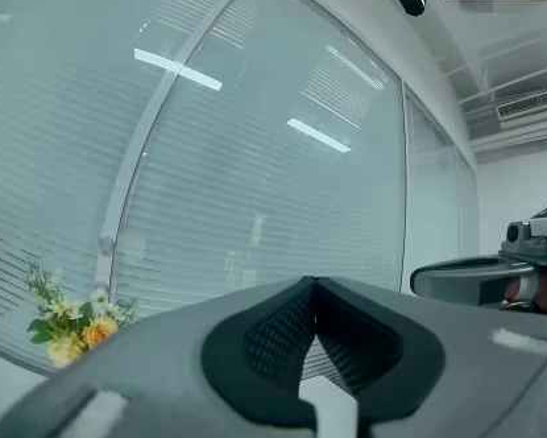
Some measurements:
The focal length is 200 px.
**Straight-line distance, the surface at 169,133 to the surface at 481,248? In cm, please. No need to be exact.**
305 cm

**Can you tell how far the surface at 434,54 is from the camera? In cm, please. No need to be exact.**
130 cm

**Need to know if the surface at 384,265 is further from the camera than the surface at 419,42. (Y/N)**
N

**Is the surface at 160,261 at less than 30 cm from the camera? (Y/N)**
N

**I need to know which is nearer the camera, the surface at 481,248 or the surface at 427,104.**
The surface at 427,104

**Tell me the distance from the viewpoint to the surface at 169,133. In cm, please. No need to be exact.**
44 cm

**Taking depth into account, what's the distance between the surface at 434,54 and the surface at 427,104? In cm, please. No need to be exact.**
116 cm

